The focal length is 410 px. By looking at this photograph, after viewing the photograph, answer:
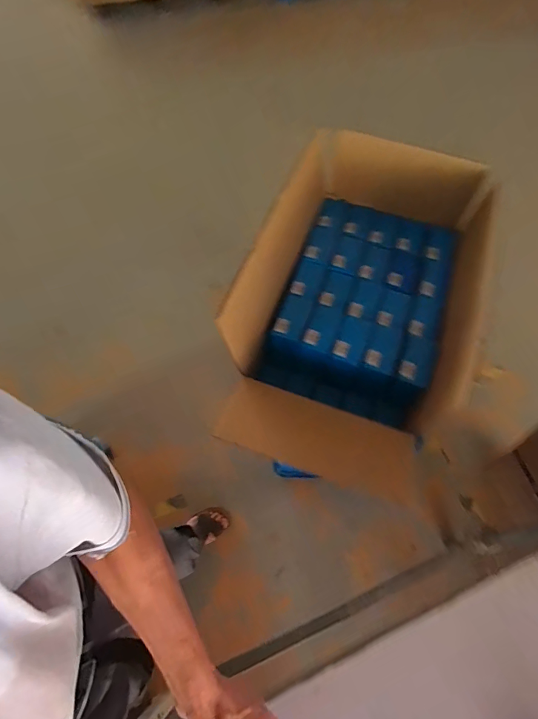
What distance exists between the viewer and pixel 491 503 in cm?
130.3

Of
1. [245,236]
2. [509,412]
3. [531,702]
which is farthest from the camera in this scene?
[509,412]

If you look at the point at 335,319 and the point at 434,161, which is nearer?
the point at 335,319

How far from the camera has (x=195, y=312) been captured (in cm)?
98.1

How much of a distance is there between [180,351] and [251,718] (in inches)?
30.63

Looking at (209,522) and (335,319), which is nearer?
(335,319)

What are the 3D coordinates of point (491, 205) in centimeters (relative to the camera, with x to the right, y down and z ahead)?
(53.8, -37.4, 98.1)

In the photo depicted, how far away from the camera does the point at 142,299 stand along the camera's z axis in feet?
3.178

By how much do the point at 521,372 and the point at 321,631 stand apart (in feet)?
2.982

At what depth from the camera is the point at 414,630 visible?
1.927 ft

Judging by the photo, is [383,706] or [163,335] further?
[163,335]

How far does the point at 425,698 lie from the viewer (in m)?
0.549

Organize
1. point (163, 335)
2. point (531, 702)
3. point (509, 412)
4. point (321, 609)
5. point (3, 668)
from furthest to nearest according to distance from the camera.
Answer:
point (509, 412) → point (321, 609) → point (163, 335) → point (531, 702) → point (3, 668)

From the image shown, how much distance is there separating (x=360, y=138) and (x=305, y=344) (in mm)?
555

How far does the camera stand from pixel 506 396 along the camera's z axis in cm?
126.4

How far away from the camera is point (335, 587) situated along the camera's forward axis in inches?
46.28

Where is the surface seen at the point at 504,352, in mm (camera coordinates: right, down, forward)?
(679, -20, 1155)

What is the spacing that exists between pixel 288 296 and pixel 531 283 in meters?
0.645

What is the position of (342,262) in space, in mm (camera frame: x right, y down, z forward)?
(186, -247, 1037)

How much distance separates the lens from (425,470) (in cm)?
145.9

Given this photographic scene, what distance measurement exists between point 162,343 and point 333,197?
632 mm

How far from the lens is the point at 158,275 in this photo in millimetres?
936

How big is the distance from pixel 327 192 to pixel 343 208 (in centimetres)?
8.5
